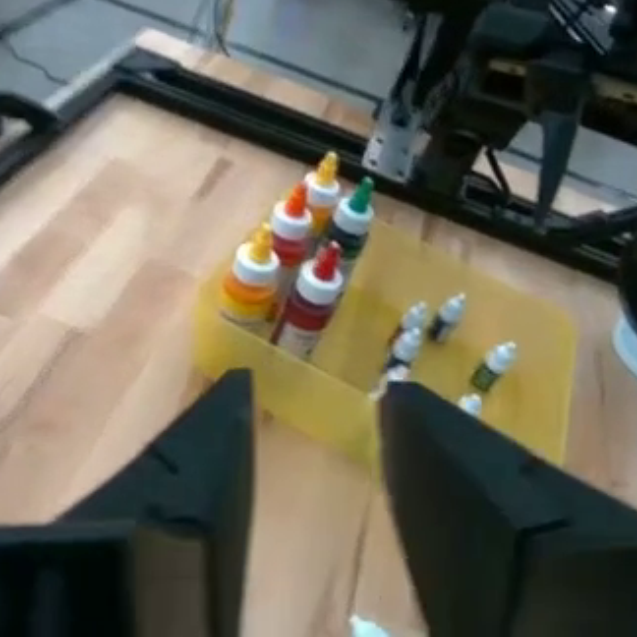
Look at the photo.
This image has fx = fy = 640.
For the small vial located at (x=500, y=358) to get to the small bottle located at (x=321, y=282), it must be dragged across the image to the left.
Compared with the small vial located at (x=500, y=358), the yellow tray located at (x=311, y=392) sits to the left in the photo.
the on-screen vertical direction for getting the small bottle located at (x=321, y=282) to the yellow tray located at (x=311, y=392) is down
